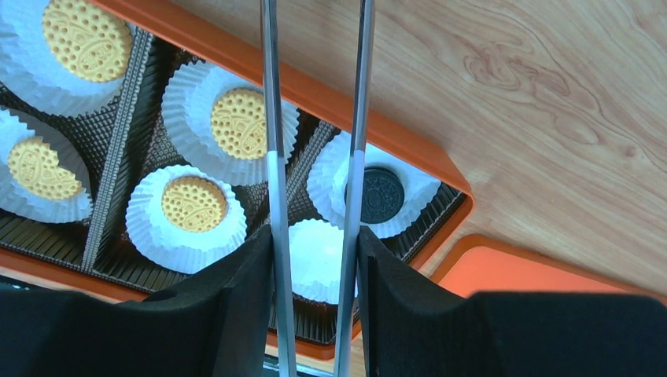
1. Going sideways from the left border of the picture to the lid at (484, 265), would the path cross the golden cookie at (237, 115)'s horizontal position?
yes
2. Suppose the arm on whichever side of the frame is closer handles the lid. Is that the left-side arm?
no
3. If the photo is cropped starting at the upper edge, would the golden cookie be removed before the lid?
yes
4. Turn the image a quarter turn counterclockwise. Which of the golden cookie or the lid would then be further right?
the lid
